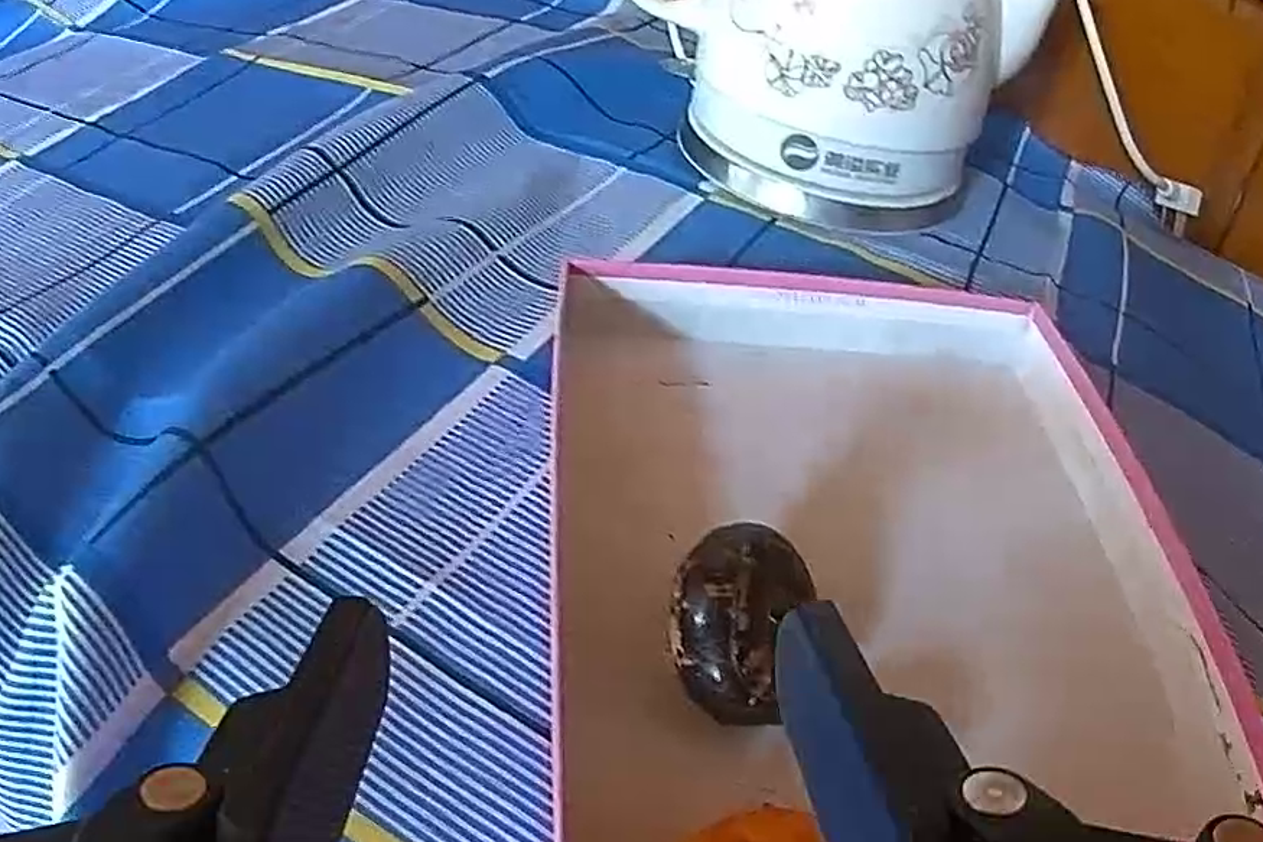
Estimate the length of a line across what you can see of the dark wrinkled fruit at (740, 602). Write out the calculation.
True span ≈ 4.6 cm
Endpoints: (706, 714), (764, 524)
Apparent span = √((764 − 706)² + (714 − 524)²) = 199 px
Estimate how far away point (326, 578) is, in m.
0.229
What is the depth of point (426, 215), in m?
0.368
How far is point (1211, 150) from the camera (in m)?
0.450
